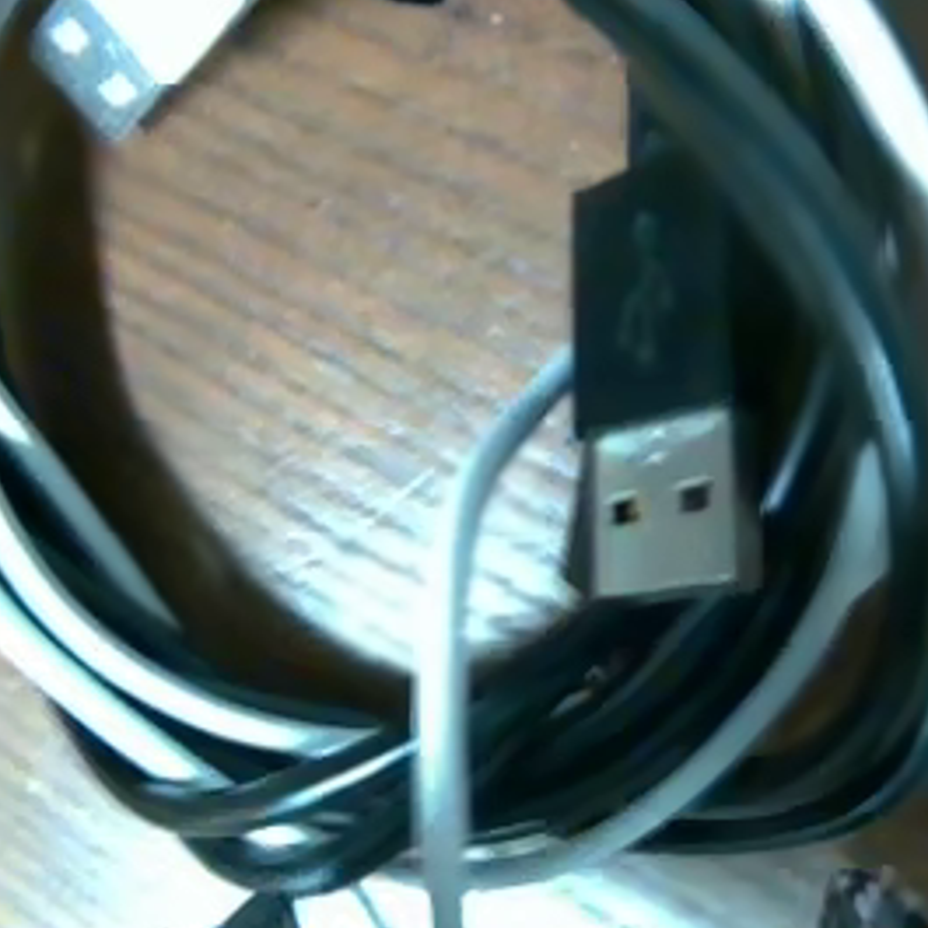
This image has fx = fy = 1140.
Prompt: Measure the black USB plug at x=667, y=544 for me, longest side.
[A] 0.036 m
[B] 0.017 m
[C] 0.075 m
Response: [A] 0.036 m

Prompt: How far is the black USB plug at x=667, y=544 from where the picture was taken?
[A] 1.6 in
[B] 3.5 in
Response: [B] 3.5 in

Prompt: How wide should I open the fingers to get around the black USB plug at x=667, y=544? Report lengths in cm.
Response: 1.3 cm

